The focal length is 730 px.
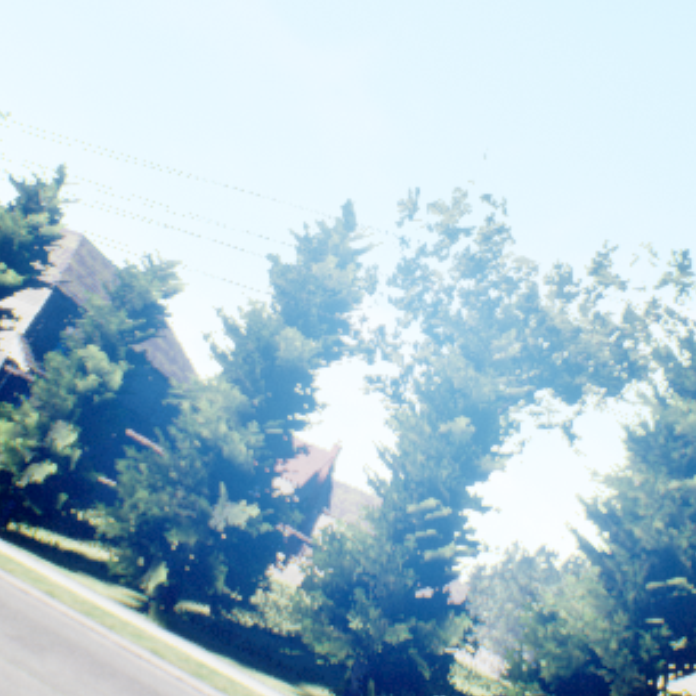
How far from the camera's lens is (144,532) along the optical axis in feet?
61.8

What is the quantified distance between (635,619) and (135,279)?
16355mm

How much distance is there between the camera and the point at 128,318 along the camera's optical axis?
22.4 meters

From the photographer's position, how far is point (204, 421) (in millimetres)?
20197

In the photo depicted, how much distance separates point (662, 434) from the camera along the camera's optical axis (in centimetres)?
1771

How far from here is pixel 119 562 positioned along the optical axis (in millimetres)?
18318

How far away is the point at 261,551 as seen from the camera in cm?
2033

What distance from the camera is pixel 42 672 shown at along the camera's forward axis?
10.6m

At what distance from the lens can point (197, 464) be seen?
1978cm

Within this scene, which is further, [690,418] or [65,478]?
[65,478]

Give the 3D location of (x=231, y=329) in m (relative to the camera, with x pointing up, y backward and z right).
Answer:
(0.62, -21.31, -3.25)

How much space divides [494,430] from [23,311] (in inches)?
898

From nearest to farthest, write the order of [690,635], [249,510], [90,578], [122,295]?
1. [690,635]
2. [249,510]
3. [90,578]
4. [122,295]

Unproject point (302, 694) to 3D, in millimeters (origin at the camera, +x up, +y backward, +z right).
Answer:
(-8026, -18415, -971)

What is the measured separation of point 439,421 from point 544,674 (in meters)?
6.01

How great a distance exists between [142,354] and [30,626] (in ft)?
37.4

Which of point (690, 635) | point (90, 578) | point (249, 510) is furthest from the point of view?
point (90, 578)

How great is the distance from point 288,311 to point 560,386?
72.3 feet

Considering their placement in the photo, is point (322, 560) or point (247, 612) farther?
point (247, 612)

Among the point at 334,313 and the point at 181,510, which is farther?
the point at 334,313

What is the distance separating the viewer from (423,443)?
61.2ft

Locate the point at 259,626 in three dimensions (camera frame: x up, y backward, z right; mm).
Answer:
(-8226, -23439, -2556)

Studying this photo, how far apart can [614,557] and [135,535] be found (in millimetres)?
12103
